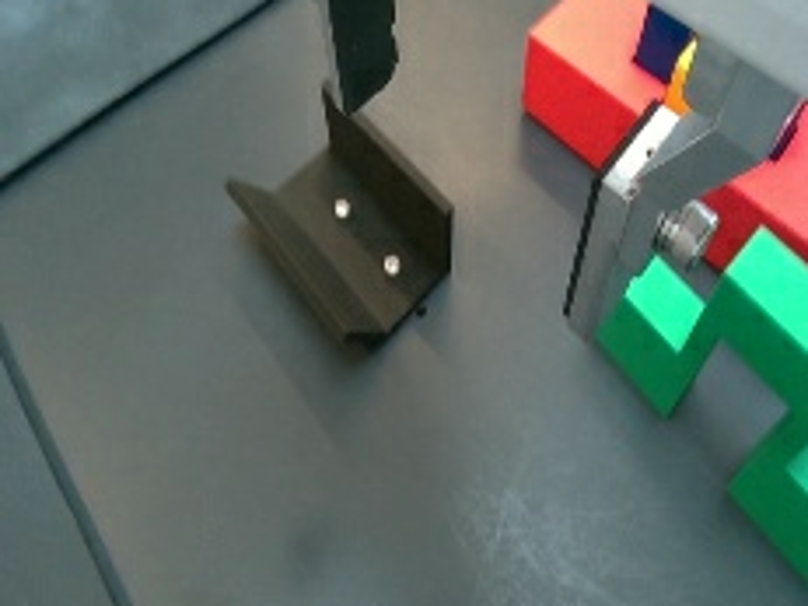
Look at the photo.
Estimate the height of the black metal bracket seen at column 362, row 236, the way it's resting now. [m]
0.046

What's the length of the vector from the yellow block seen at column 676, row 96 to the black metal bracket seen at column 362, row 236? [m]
0.210

